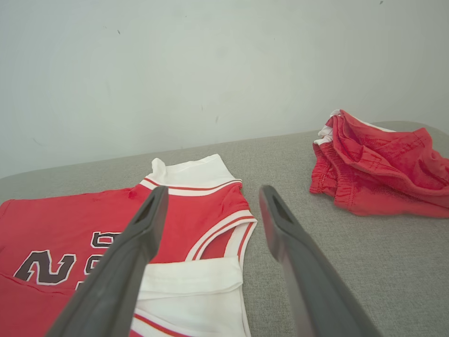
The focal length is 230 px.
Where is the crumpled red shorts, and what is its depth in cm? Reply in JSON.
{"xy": [389, 172], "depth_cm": 22.5}
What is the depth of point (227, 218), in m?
0.263
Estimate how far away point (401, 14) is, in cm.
44.9
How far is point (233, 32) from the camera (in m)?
0.493
